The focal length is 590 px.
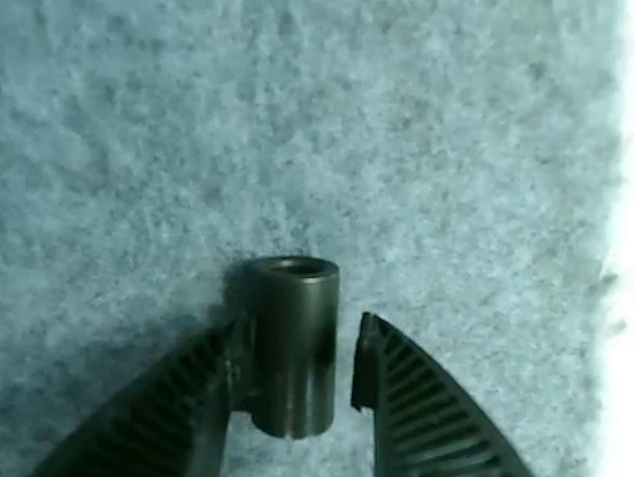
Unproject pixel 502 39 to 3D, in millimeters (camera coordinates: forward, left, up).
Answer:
(128, -39, 43)

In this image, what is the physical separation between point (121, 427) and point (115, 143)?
2.08 inches

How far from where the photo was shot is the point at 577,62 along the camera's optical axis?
0.134m

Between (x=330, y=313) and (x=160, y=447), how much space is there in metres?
0.042

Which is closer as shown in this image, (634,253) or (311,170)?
(311,170)

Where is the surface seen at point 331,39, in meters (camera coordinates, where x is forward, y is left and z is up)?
(0.119, -0.003, 0.040)

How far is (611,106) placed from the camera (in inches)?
5.48

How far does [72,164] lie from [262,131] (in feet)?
0.122

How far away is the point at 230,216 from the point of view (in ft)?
0.402

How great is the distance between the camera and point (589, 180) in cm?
14.2

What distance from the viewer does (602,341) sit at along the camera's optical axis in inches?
6.06

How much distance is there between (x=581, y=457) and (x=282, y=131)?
11.7 cm

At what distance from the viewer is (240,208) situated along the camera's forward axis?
12.3 centimetres

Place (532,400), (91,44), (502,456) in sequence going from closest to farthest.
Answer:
(502,456) → (91,44) → (532,400)

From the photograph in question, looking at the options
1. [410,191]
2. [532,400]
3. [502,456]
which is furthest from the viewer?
[532,400]

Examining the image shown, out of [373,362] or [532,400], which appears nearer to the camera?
[373,362]

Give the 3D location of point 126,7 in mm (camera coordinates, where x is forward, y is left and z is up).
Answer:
(109, 35, 43)

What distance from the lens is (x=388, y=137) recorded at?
0.127 metres

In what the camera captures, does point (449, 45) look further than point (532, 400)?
No

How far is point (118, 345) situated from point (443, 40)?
93 millimetres

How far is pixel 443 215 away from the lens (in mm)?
135

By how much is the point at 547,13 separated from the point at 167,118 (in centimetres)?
8.4

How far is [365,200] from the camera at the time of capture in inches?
5.08
